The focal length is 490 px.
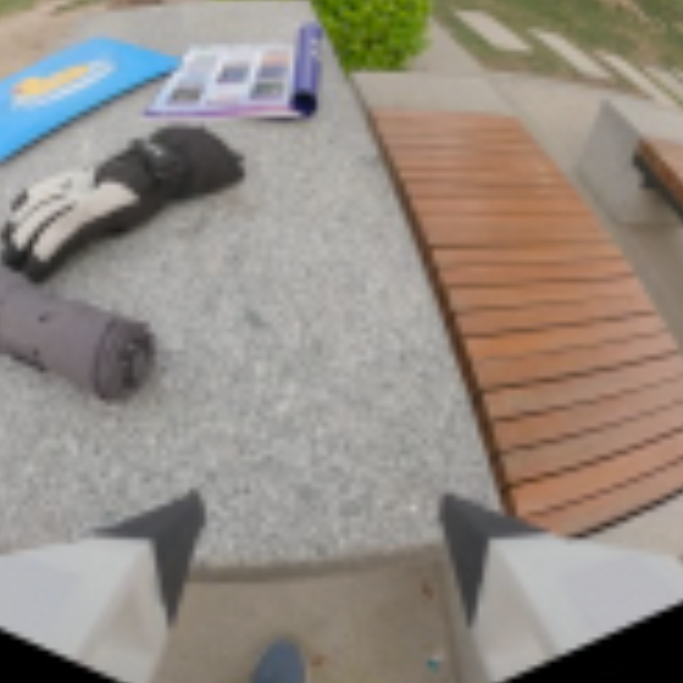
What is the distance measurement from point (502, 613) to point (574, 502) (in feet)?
2.215

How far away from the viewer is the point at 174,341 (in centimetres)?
34.4

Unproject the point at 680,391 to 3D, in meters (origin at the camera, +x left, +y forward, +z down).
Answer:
(-0.667, 0.780, 0.121)

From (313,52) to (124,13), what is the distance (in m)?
0.643

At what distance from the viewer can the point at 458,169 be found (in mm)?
1136

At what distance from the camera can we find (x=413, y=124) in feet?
4.134

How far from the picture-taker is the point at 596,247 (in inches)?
39.74

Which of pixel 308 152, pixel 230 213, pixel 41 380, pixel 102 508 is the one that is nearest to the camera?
pixel 102 508

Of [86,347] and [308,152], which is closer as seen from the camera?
[86,347]

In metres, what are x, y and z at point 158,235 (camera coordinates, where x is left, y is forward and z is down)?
(0.166, 0.410, -0.093)

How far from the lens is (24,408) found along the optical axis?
0.292 meters

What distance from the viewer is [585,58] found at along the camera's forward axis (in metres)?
3.090

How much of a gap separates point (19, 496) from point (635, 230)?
2.111 meters

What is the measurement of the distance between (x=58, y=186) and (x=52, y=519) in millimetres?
307

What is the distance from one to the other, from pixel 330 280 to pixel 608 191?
5.956 feet

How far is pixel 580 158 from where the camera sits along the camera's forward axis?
201.3cm

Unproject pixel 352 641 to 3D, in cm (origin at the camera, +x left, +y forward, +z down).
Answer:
(-3.2, 84.8, 61.5)

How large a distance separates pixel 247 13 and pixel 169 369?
2.944ft

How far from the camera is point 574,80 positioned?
2.737 meters

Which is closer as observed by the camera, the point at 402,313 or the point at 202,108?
the point at 402,313

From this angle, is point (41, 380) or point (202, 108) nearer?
point (41, 380)

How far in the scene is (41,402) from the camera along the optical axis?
29.8cm

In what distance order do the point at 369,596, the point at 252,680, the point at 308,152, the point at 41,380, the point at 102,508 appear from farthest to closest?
the point at 369,596 → the point at 252,680 → the point at 308,152 → the point at 41,380 → the point at 102,508
